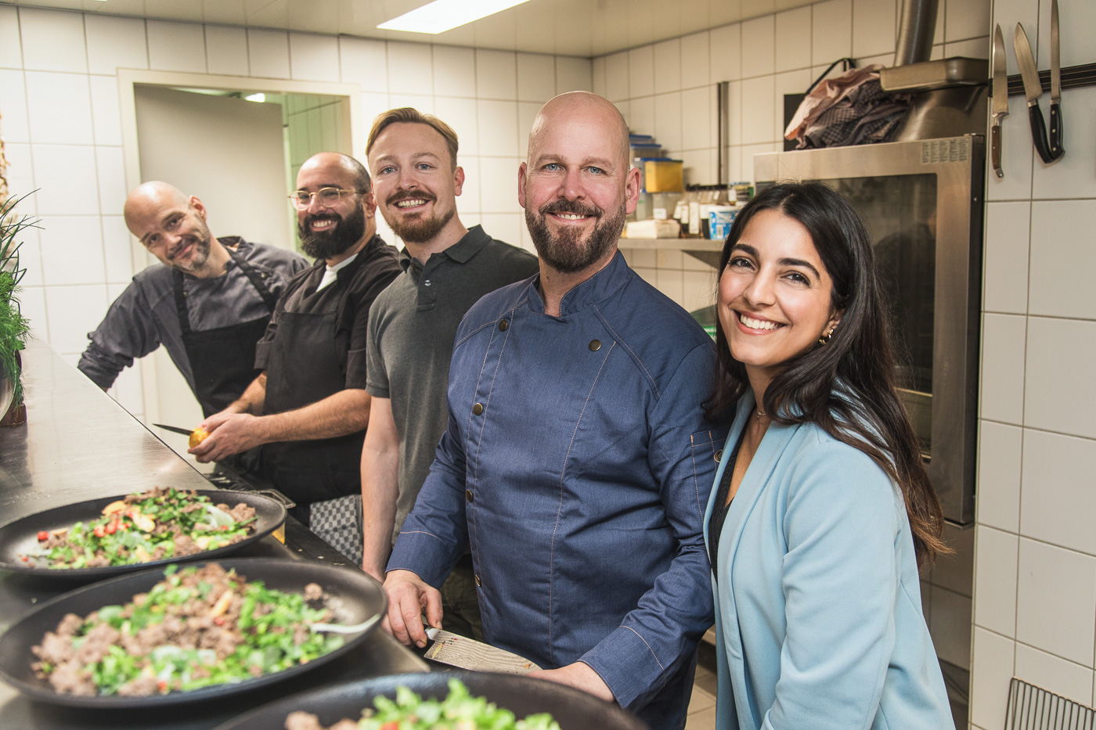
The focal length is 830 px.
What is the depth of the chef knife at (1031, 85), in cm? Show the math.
Edge pixels: (1019, 24), (1047, 164)
Actual size across the view ≈ 30.7 cm
Apparent size = √((1047 − 1019)² + (164 − 24)²) = 143 px
Depth = focal length × actual size / apparent size = 830 × 30.7 / 143 = 178.2 cm
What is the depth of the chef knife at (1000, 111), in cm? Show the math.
Edge pixels: (1001, 30), (997, 177)
Actual size across the view ≈ 32.8 cm
Apparent size = √((1001 − 997)² + (177 − 30)²) = 147 px
Depth = focal length × actual size / apparent size = 830 × 32.8 / 147 = 185.2 cm
